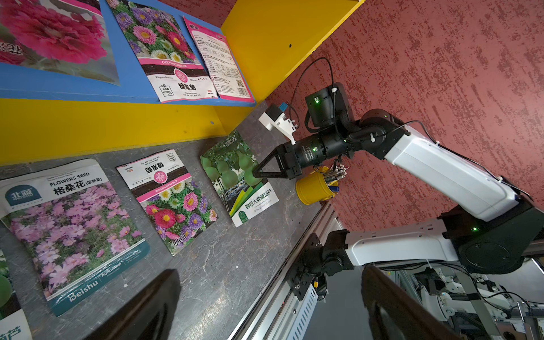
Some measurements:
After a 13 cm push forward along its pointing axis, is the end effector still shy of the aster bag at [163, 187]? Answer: yes
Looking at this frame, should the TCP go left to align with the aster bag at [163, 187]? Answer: yes
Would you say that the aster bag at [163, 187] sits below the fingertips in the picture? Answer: no
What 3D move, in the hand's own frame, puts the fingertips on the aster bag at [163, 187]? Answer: 20.5 cm to the left, 10.7 cm down, 25.1 cm forward
